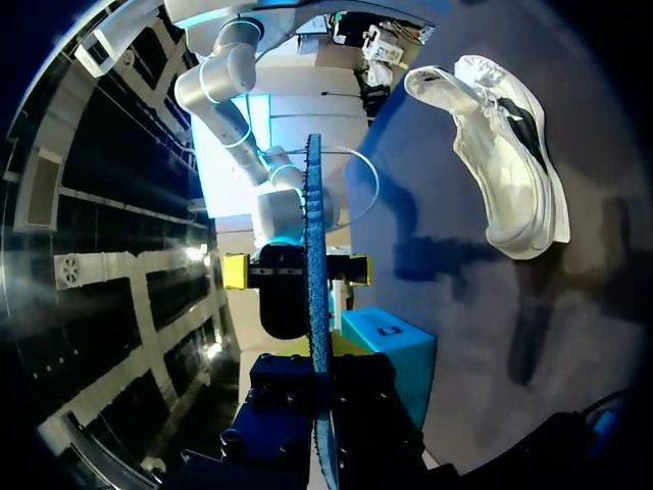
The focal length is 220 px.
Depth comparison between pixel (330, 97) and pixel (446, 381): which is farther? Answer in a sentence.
Out of pixel (330, 97) and pixel (446, 381), the one further from the camera is pixel (330, 97).
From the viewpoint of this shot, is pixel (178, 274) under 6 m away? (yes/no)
Yes
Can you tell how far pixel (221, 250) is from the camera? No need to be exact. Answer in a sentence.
Pixel (221, 250) is at a depth of 2.3 m.
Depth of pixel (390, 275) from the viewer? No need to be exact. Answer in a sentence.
Relative to the camera, pixel (390, 275) sits at a depth of 0.6 m.
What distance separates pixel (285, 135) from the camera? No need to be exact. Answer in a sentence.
The distance between the lens and pixel (285, 135) is 2.1 m.
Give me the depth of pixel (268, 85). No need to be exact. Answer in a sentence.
Pixel (268, 85) lies at roughly 2.1 m from the camera.
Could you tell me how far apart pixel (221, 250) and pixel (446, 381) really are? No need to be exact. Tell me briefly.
Straight-line distance, pixel (221, 250) to pixel (446, 381): 2.4 m.
